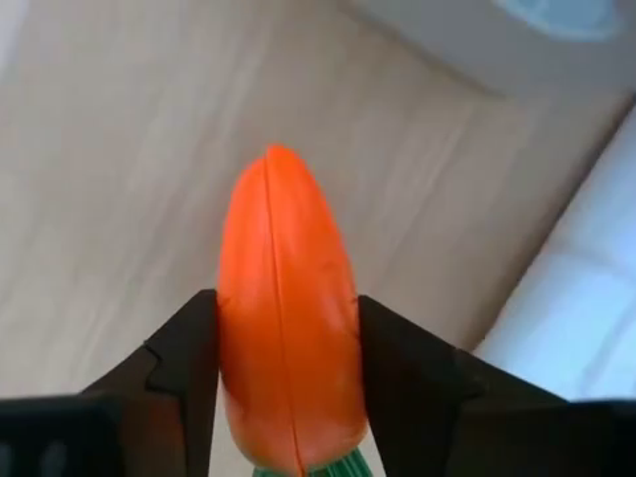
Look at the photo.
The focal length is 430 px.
the orange carrot at <285, 312> relative to gripper: 0.4 cm left / 1.0 cm up / 1.5 cm back.
